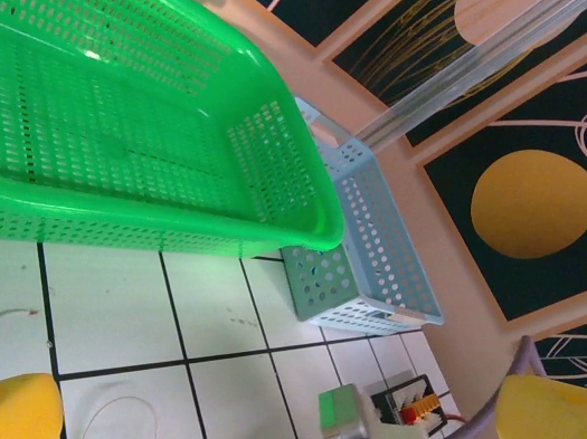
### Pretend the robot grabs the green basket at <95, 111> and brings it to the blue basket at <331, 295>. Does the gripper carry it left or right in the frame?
right

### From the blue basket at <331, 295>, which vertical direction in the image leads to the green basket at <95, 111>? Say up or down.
up

